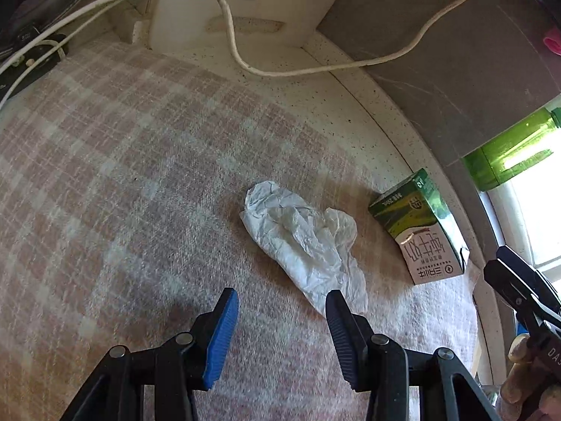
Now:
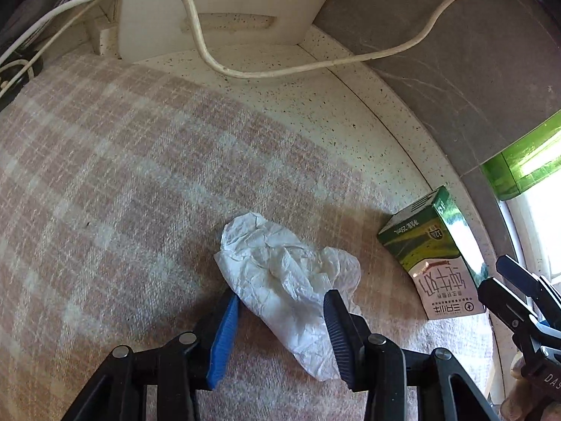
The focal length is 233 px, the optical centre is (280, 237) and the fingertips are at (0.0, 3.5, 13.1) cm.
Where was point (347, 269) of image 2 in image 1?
[346, 226]
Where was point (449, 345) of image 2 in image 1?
[435, 310]
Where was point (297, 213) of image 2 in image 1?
[305, 184]
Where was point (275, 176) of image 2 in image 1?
[288, 155]
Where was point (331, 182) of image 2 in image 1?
[331, 163]
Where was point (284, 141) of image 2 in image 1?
[294, 128]
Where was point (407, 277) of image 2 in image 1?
[394, 244]
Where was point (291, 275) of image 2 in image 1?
[300, 228]
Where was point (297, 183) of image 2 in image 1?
[305, 161]
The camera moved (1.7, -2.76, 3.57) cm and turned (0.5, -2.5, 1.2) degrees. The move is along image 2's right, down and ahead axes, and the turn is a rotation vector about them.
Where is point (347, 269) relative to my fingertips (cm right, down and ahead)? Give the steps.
In image 1: (346, 226)
Lens distortion: small
Corrected for the turn = (346, 226) rotated by (-0.5, 2.5, -1.2) degrees = (357, 226)
Disparity in y = 226 - 269 = -43 px
Pixels from centre = 226 - 237 = -11 px
Depth = (focal length · move down - pixels from centre · move ahead) / disparity = (233 · (-2.76) - (-11) · 3.57) / (-43) = (-643.08 - (-39.27)) / (-43) = -603.81 / (-43) = 14.0 cm
Right of the camera ≈ 4.2 cm
Down from the camera ≈ 2.0 cm
Offset = (right, down, depth) - fingertips = (4.2, 2.0, 14.0) - (0.0, 3.5, 13.1) = (4.2, -1.5, 0.9) cm
Between the fingers? maybe
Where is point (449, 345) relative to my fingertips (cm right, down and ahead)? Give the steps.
In image 1: (435, 310)
Lens distortion: too large to triangulate
Depth by eye ≈ 17.2 cm
Right of the camera ≈ 17.3 cm
Down from the camera ≈ 11.1 cm
Offset = (right, down, depth) - fingertips = (17.3, 11.1, 17.2) - (0.0, 3.5, 13.1) = (17.3, 7.6, 4.1) cm
Between the fingers? no
